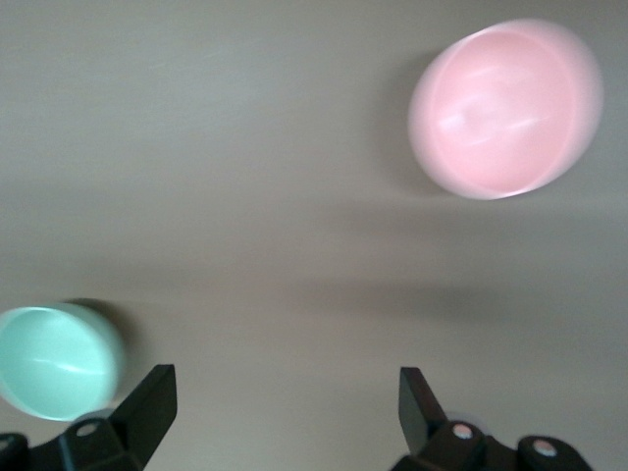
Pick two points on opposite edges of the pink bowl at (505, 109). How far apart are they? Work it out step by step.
Real span ≈ 13.7 cm
Edges: (469, 35), (543, 184)
Apparent span = √((543 − 469)² + (184 − 35)²) = 166 px
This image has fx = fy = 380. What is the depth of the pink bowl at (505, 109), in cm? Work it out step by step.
Distance = focal length × real span / apparent span = 380 × 13.7 / 166 = 31.4 cm
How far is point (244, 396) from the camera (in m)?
0.452
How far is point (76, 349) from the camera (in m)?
0.435
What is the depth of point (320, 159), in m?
0.380
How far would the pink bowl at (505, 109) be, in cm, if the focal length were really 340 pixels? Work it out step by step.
Distance = focal length × real span / apparent span = 340 × 13.7 / 166 = 28.1 cm
